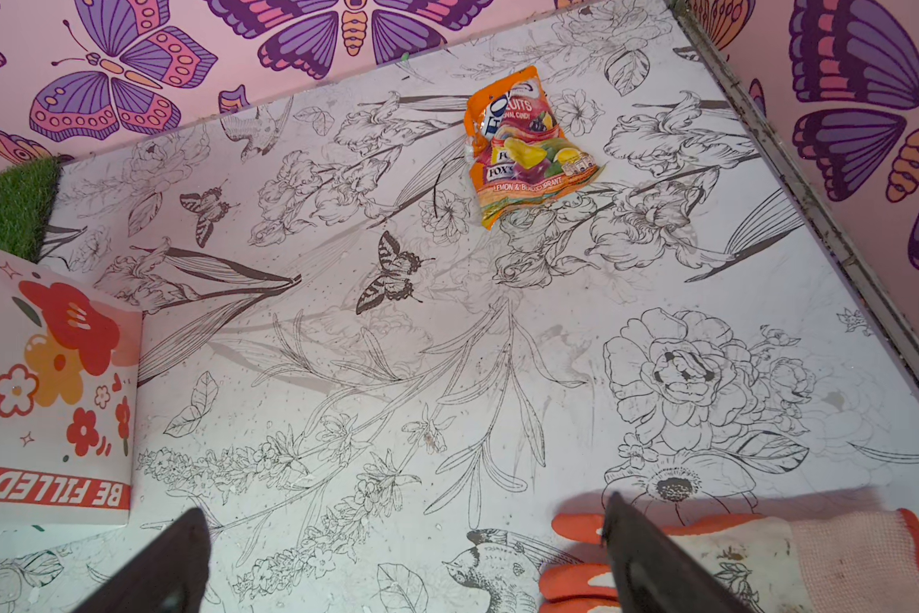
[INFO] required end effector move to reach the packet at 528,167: Right by 11.3 centimetres; up by 2.6 centimetres; forward by 33.0 centimetres.
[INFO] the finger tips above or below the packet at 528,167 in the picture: Below.
